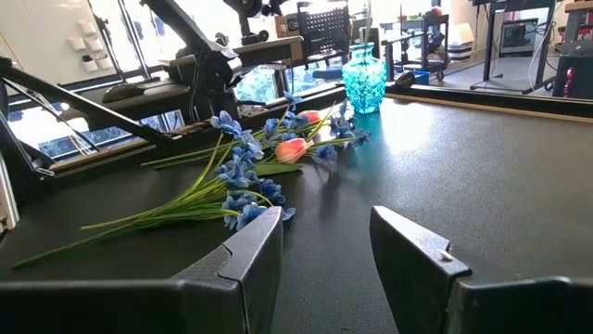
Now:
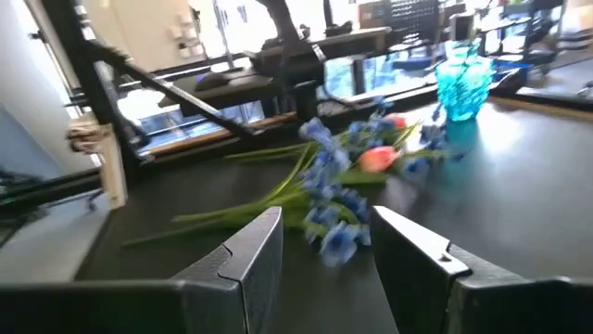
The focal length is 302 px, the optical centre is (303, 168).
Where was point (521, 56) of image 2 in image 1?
[420, 65]
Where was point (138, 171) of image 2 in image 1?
[35, 189]
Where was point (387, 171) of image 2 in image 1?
[301, 159]
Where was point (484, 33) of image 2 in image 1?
[389, 45]
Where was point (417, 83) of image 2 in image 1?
[329, 85]
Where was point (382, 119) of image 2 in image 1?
[296, 116]
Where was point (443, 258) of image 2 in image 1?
on the gripper
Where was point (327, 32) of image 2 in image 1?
[243, 40]
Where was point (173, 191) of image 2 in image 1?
[79, 204]
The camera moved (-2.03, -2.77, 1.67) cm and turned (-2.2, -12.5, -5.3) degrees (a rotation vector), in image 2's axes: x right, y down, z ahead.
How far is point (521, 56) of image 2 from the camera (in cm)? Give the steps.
Match in image 1: (420, 65)
Lens distortion: small
With the camera's turn undone = (420, 65) rotated by (2.2, 12.5, 5.3) degrees = (518, 54)
Parallax in x = 518 − 521 = -3 px, too small to triangulate
Estimated depth ≈ 384.0 cm
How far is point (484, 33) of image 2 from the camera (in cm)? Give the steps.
Match in image 1: (389, 45)
Lens distortion: small
With the camera's turn undone = (389, 45) rotated by (2.2, 12.5, 5.3) degrees = (482, 31)
Parallax in x = 482 − 484 = -2 px, too small to triangulate
Estimated depth ≈ 281.8 cm
